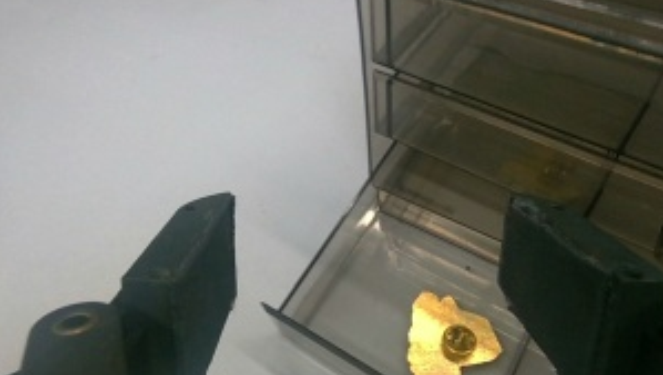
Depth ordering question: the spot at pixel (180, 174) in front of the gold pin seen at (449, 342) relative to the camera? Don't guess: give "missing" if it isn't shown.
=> No.
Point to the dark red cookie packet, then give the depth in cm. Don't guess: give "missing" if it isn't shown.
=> missing
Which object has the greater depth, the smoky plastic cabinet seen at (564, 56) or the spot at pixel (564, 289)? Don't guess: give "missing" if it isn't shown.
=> smoky plastic cabinet seen at (564, 56)
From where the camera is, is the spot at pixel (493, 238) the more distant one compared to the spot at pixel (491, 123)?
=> Yes.
